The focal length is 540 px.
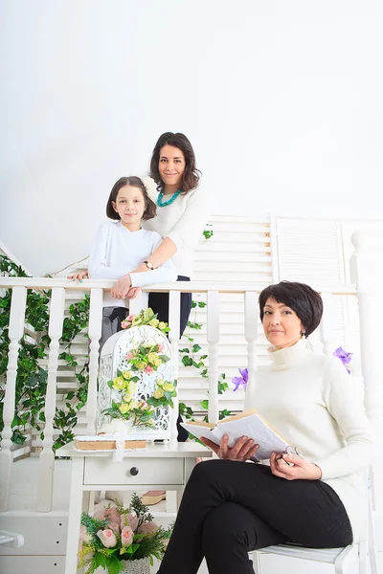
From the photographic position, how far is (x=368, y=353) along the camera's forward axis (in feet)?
6.51

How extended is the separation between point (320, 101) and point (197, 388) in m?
2.13

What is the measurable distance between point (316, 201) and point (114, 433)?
326 centimetres

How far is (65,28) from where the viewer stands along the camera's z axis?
268 centimetres

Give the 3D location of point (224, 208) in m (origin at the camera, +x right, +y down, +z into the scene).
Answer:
(0.27, -0.64, 4.37)

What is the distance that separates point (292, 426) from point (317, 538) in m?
0.29

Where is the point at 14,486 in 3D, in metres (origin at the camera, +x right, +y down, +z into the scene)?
(-0.85, 0.95, 2.58)

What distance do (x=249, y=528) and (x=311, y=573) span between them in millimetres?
760

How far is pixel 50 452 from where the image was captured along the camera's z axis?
190 cm

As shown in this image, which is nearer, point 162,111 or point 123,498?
point 123,498

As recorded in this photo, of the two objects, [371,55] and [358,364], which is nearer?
[358,364]

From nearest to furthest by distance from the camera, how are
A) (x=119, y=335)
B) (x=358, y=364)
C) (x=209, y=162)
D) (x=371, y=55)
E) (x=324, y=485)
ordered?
1. (x=324, y=485)
2. (x=119, y=335)
3. (x=358, y=364)
4. (x=371, y=55)
5. (x=209, y=162)

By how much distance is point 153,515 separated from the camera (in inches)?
80.4

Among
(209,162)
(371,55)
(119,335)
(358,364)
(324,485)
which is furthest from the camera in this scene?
(209,162)

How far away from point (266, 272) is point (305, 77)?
64.1 inches

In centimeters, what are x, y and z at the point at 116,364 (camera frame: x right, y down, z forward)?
(-24, 25, 170)

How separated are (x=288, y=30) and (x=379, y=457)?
6.92ft

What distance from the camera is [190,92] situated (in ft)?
10.7

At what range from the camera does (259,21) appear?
2.72 metres

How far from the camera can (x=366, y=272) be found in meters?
2.11

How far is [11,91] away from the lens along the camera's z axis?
9.50 ft

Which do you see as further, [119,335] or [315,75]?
[315,75]

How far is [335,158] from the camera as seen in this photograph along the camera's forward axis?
12.7 ft
